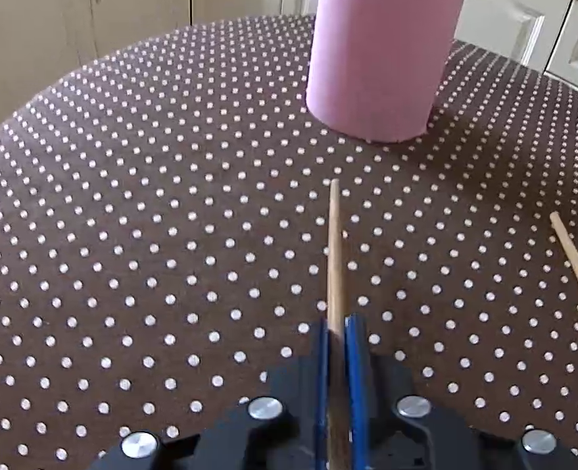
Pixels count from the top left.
- Let me know the depth of point (449, 222). (in millimeters) Roughly is fine.
- 194 millimetres
- how far away is point (315, 415) from the camera in this shot
(in millimeters) Roughly is fine.
- 80 millimetres
- So how far away from us is point (164, 322) in this picture in millimeters? Roughly is fine.
- 152 millimetres
- Between point (150, 164) and point (489, 124), which is at greater depth?
- Point (489, 124)
- depth of point (387, 35)
(in millimeters) Roughly is fine.
- 183 millimetres
- What depth does the camera see point (98, 34) at in millimeters? Roughly is fine.
- 1070 millimetres
